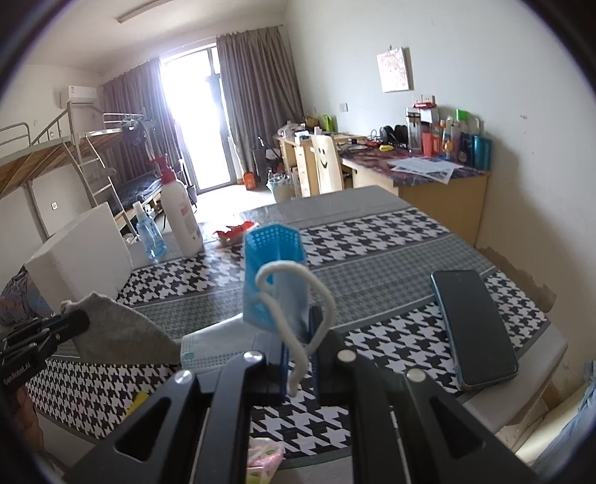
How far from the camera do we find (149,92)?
237.3cm

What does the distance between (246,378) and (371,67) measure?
73.78 inches

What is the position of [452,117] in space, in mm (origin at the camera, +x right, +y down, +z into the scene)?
(733, -647, 753)

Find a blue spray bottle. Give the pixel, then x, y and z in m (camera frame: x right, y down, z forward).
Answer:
[149, 238], at (-0.315, -0.031, 0.408)

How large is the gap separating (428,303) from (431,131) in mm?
1031

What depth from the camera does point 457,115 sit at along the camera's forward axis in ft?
2.31

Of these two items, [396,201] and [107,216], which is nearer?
[107,216]

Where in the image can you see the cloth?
(123, 331)

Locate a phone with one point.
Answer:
(473,324)

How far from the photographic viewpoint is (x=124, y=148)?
8.944 ft

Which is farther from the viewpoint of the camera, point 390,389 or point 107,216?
point 107,216

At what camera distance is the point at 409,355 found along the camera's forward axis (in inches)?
7.26

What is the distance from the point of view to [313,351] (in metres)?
0.08

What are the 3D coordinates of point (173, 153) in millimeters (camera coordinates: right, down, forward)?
(-2014, -1608, 3021)

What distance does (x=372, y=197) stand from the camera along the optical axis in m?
0.51

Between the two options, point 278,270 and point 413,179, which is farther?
point 413,179

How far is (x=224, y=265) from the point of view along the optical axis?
0.36m

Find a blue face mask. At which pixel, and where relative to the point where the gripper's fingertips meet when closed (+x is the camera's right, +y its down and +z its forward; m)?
(274, 276), offset (-0.010, -0.028, -0.049)

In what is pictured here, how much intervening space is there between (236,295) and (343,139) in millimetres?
1736

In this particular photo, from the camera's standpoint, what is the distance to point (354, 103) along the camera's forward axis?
1.65 meters

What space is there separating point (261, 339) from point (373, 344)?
0.16 metres
